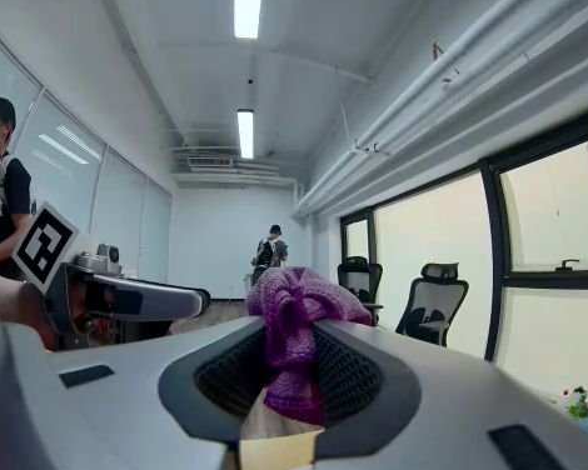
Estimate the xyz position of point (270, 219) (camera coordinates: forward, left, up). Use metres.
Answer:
(4.258, 0.528, 0.355)

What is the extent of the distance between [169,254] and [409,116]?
4558 mm

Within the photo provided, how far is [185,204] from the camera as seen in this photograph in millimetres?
3890

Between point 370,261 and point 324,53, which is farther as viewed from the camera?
point 370,261

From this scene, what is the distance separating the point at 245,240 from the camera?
410.5cm

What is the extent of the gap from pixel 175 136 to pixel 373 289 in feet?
14.067

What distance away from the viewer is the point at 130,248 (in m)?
2.297

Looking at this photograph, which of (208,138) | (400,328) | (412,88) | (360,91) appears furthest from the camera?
(208,138)

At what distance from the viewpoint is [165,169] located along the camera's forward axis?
3.179 m

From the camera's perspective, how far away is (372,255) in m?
2.563

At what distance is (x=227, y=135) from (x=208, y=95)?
3.182 feet

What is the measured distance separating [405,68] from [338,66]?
0.838 metres

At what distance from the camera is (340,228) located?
3490 millimetres

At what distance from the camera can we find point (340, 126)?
8.511ft

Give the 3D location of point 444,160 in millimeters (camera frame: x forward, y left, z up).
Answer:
(1167, -1162, 563)

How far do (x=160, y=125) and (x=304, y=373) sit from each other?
13.284ft

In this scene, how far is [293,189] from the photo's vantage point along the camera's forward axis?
14.590ft

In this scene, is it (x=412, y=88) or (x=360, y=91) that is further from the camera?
(x=360, y=91)

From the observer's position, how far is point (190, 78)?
1886 mm

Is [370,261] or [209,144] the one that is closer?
[370,261]

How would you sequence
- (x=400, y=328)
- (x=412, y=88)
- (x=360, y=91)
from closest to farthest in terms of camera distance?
(x=412, y=88)
(x=400, y=328)
(x=360, y=91)

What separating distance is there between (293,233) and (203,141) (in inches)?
107.92

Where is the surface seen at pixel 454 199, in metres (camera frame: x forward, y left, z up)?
(1.359, -1.422, 0.304)
